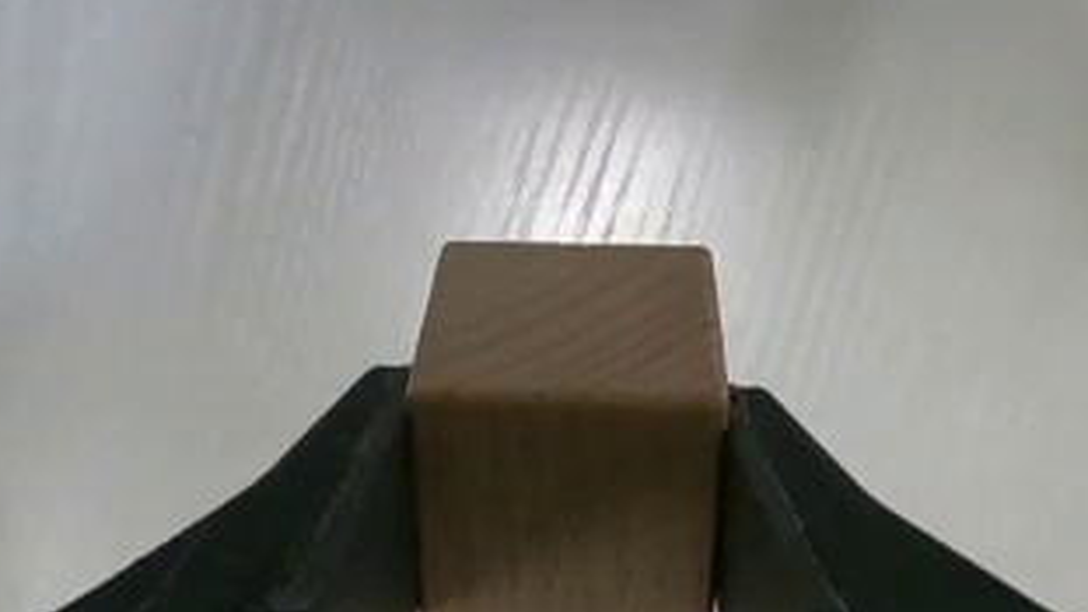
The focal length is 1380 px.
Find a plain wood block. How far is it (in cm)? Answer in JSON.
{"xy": [571, 389], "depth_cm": 12.8}
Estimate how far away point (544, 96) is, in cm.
23.5
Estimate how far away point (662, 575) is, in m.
0.135
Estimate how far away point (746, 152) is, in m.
0.237
